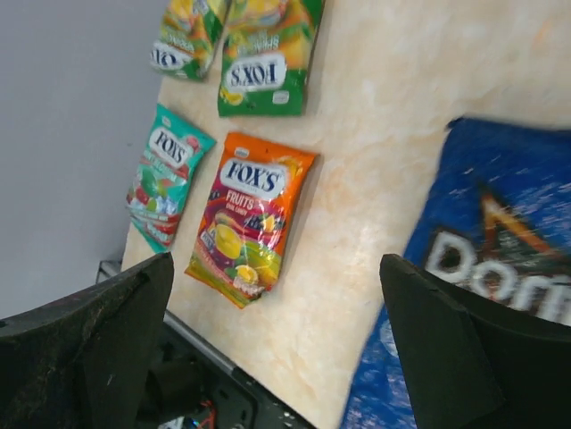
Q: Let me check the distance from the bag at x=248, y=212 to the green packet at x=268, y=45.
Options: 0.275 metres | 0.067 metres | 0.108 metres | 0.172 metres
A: 0.172 metres
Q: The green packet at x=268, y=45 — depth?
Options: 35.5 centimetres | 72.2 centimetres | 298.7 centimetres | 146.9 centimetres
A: 35.5 centimetres
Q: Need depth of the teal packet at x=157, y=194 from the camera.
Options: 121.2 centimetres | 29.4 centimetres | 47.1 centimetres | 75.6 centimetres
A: 47.1 centimetres
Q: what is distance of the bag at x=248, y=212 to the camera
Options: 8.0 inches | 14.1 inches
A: 14.1 inches
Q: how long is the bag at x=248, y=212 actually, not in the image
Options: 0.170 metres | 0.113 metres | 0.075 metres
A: 0.170 metres
